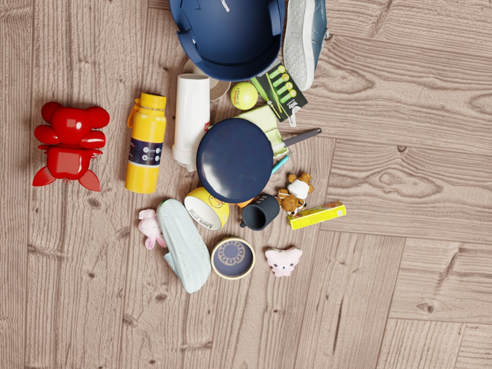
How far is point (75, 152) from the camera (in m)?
1.028
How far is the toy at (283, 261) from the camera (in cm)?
125.9
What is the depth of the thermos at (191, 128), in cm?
110.1
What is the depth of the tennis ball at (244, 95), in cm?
112.8
